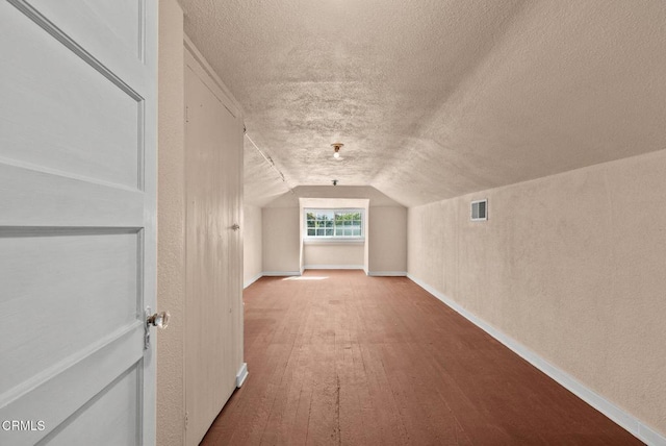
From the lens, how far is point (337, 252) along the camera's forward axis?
9398 mm

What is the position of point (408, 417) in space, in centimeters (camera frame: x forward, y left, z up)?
(216, -48, -123)

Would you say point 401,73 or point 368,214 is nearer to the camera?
point 401,73

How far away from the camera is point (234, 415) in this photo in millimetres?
2172

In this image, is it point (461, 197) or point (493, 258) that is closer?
point (493, 258)

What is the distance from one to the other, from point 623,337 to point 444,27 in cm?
204

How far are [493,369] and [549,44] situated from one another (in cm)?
247

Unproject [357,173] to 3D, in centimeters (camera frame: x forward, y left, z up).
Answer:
(561, -40, 81)

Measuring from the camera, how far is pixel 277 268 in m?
8.32

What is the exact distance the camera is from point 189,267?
65.5 inches

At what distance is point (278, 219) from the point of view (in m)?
8.35

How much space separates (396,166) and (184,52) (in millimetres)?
3462

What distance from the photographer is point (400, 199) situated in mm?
7316

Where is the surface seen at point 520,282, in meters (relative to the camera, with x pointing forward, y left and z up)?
(3.20, -1.76, -0.56)

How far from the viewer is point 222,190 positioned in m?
2.20

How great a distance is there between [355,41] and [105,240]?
4.70 ft

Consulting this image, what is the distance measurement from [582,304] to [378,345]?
181 centimetres

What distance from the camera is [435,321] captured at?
4.34 metres

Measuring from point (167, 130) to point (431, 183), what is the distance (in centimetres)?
396

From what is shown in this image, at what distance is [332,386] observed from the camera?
2582mm

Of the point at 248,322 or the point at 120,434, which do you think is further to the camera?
the point at 248,322

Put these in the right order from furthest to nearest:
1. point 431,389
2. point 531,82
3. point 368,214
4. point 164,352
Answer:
point 368,214 → point 431,389 → point 531,82 → point 164,352

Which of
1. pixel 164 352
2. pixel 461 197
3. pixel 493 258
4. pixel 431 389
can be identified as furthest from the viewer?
pixel 461 197
